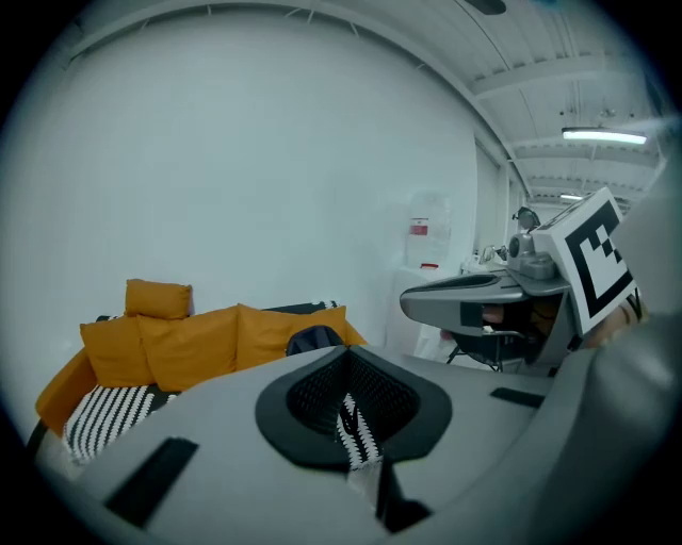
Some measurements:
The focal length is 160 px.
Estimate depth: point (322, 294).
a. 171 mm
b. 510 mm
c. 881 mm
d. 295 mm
c
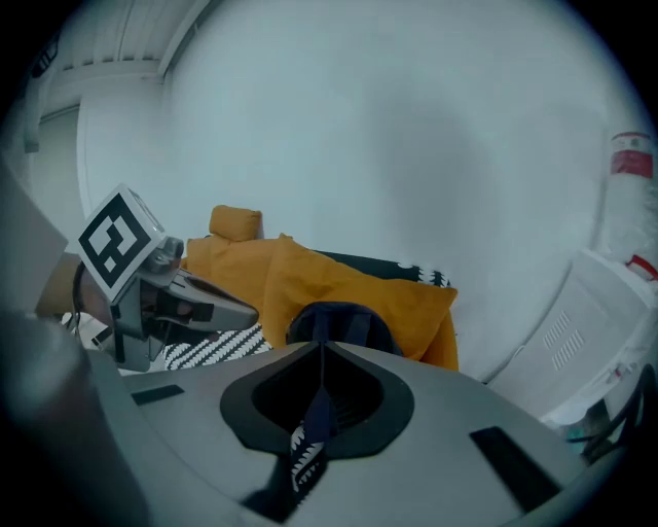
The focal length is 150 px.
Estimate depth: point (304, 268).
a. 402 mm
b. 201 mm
a
